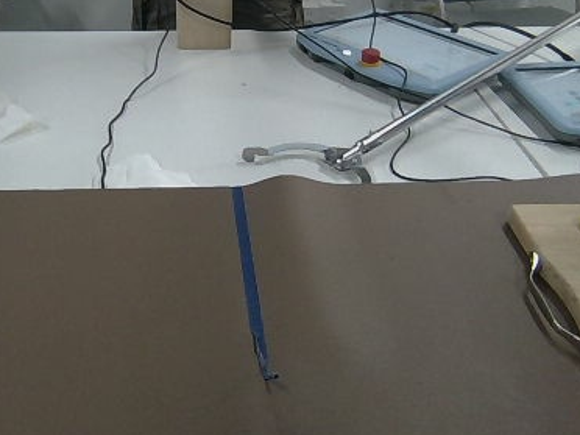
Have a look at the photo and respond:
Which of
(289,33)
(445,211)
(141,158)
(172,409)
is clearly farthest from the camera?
(289,33)

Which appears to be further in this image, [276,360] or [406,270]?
[406,270]

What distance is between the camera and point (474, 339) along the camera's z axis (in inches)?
21.45

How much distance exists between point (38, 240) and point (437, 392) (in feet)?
1.115

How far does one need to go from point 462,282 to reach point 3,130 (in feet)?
2.144

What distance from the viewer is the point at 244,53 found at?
1.225m

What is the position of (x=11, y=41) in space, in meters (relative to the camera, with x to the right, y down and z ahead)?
(-0.489, -0.310, 1.223)

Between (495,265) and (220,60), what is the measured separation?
0.712 meters

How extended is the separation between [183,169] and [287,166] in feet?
0.436

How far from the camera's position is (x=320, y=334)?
537 mm

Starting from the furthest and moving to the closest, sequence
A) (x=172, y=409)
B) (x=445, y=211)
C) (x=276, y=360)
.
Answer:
(x=445, y=211)
(x=276, y=360)
(x=172, y=409)

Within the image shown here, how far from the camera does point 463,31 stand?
134.5 cm

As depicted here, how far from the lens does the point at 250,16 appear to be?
158.8 centimetres

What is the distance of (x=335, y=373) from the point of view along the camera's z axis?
1.665 ft

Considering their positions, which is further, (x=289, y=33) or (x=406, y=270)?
(x=289, y=33)

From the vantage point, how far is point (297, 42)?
4.038ft

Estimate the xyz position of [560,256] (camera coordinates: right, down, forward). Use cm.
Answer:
(21.2, 3.0, 60.1)

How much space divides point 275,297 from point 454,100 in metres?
0.651

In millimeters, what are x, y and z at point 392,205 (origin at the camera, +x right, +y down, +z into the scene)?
(93, -12, 679)

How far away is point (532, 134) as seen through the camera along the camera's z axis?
1.032 m

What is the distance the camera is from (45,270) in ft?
1.878

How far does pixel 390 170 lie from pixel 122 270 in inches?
17.74

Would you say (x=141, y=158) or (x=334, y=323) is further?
(x=141, y=158)
